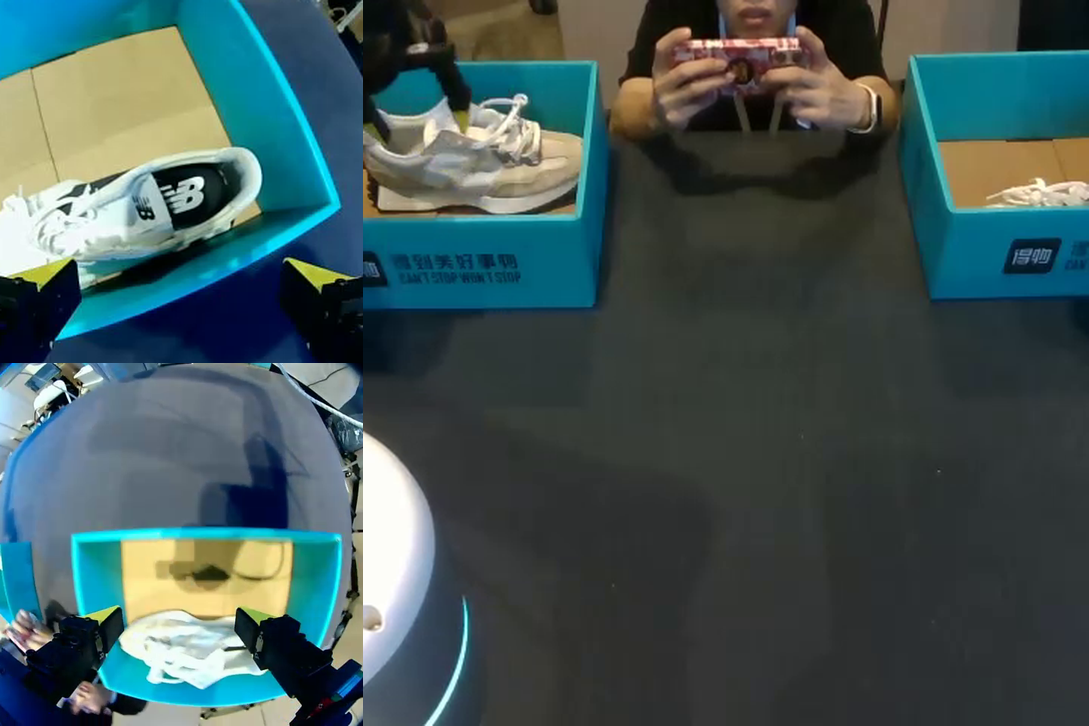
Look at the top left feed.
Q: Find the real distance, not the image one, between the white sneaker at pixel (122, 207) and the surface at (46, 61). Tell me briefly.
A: The distance is about 0.241 meters.
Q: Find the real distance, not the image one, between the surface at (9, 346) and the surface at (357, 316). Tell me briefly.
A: The distance is about 0.098 meters.
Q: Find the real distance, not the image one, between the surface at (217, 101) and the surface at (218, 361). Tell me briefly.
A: The distance is about 0.326 meters.
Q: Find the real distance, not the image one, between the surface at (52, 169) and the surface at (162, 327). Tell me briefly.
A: The distance is about 0.222 meters.
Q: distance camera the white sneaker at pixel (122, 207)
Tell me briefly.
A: The white sneaker at pixel (122, 207) sits about 0.220 meters away.
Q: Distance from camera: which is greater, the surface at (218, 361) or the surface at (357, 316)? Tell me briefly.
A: the surface at (218, 361)
